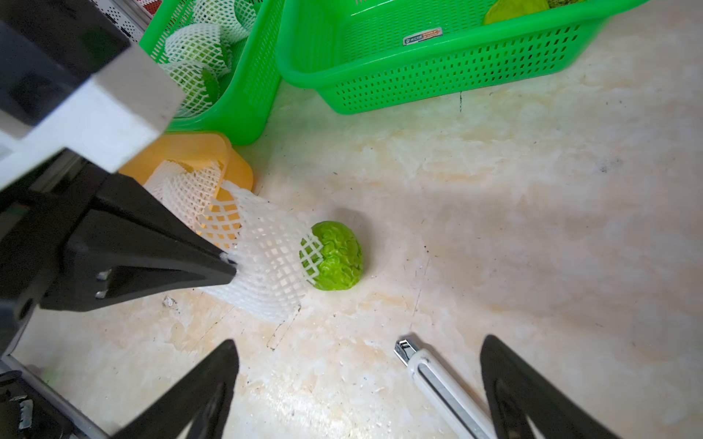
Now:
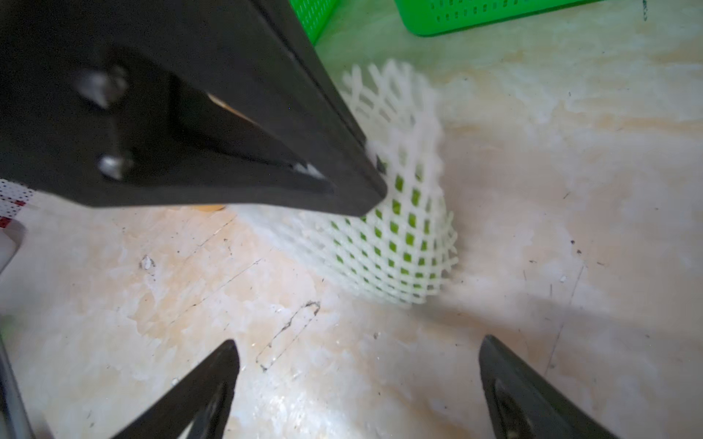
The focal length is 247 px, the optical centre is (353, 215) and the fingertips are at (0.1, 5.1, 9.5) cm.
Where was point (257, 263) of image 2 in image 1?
[254, 288]
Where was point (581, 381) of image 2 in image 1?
[427, 314]
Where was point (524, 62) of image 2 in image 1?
[403, 136]
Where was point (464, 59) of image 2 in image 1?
[370, 133]
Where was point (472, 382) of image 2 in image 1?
[383, 326]
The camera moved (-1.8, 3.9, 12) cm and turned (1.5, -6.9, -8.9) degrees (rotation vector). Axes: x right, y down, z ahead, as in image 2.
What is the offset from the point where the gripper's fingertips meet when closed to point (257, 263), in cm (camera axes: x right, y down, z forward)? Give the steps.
In image 1: (254, 288)
Lens distortion: small, but non-square pixels can throw off triangulation
Depth: about 20.6 cm
Right of the camera: about -8.1 cm
Down from the camera: about 3.7 cm
From the fingertips = (right, down, depth) - fingertips = (-8.1, 3.7, 20.6) - (0.1, 5.1, 9.5) = (-8.2, -1.4, 11.1) cm
Would the fingertips close on that exact spot? no
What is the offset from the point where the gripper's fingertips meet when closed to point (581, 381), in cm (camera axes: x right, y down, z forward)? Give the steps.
In image 1: (427, 314)
Lens distortion: small
With the camera's turn undone = (427, 314) rotated by (-1.5, 6.9, 8.9) degrees = (444, 339)
Parallax in x = 444 - 581 = -137 px
Pixels from centre = 444 - 353 = 91 px
Depth = (focal length * move right - pixels from centre * move ahead) / parallax = (247 * (-1.8) - 91 * 12) / (-137) = (-444.6 - 1092) / (-137) = -1536.6 / (-137) = 11.2 cm
Right of the camera: about 10.4 cm
Down from the camera: about 7.0 cm
From the fingertips = (right, down, depth) - fingertips = (10.4, 7.0, 11.2) - (0.1, 5.1, 9.5) = (10.3, 1.9, 1.7) cm
Would the fingertips close on that exact spot? no
